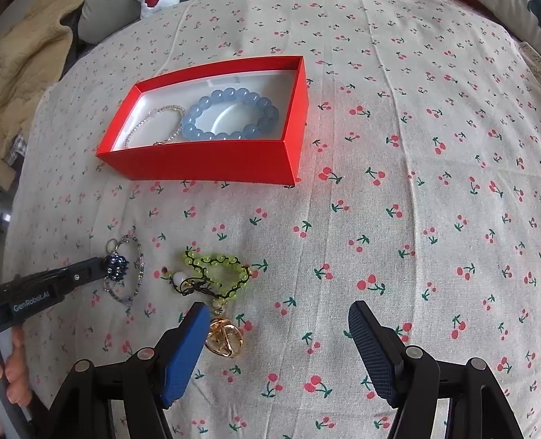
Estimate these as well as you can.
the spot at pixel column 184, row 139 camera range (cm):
17.5
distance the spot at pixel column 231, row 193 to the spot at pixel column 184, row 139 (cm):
5.8
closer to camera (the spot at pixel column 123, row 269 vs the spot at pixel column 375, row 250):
spot at pixel column 375, row 250
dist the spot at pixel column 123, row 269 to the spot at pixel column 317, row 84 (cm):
25.2
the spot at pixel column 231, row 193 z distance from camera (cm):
19.0
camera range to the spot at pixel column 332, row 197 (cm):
17.1
